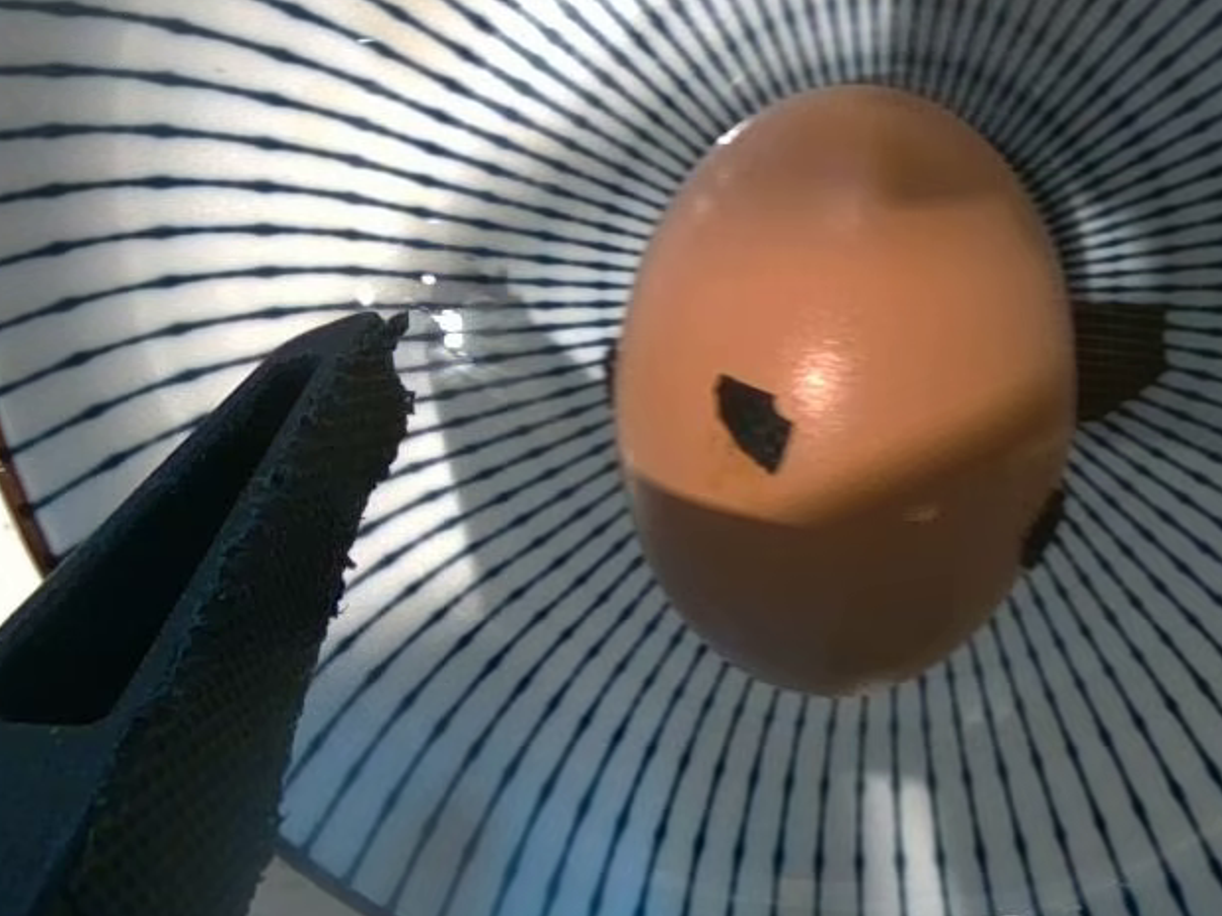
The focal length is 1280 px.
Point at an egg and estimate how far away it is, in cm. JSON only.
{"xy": [843, 374], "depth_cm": 10.2}
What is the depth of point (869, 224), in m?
0.102
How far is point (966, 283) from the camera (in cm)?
10.4
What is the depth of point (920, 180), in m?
0.104
